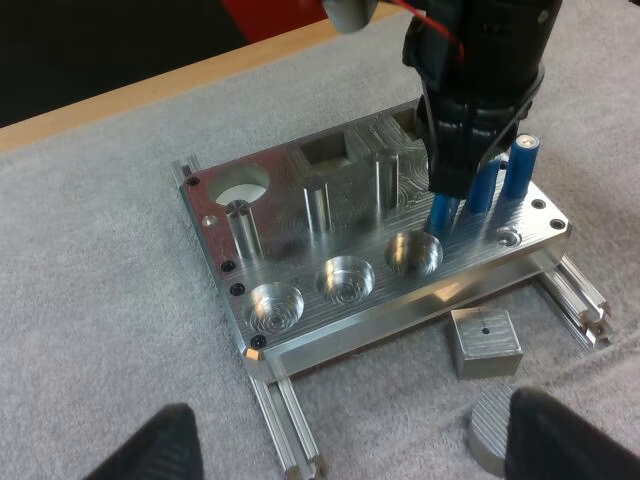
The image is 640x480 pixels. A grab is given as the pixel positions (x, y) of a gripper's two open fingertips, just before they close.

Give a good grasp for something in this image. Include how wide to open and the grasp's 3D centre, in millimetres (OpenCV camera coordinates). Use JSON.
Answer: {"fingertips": [[359, 188], [412, 187]], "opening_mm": 39, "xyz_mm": [39, -46, 448]}

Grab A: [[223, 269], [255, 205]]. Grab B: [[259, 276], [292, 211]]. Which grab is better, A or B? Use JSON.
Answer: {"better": "A", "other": "slips"}

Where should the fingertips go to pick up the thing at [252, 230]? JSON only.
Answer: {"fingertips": [[218, 245], [272, 230]]}

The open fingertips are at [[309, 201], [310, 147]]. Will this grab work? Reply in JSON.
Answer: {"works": false, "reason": "finger_hits_object"}

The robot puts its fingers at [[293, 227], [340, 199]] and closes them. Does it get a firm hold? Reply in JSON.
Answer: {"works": true}

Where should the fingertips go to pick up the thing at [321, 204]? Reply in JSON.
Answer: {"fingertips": [[292, 215], [345, 209]]}

